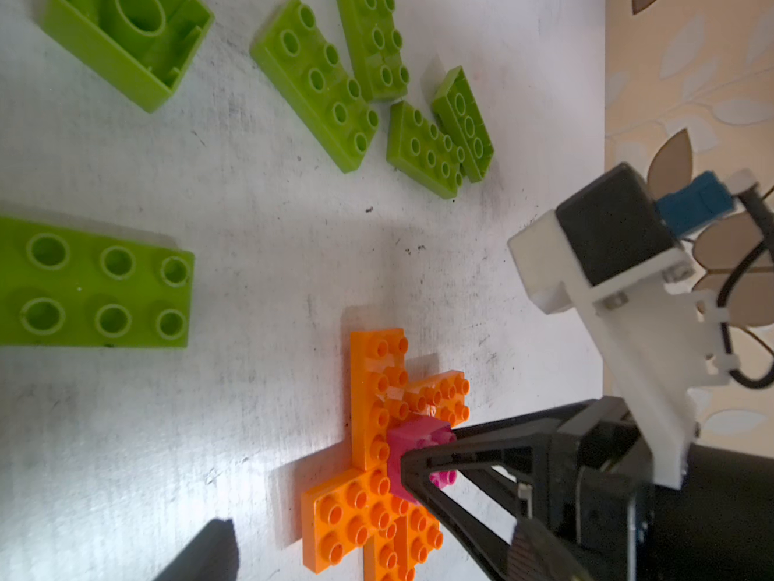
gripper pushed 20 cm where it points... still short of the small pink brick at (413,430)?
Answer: no
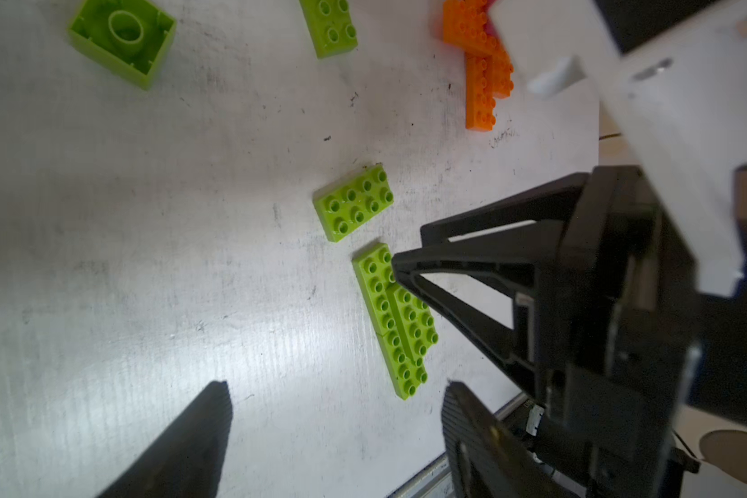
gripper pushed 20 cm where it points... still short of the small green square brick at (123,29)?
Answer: no
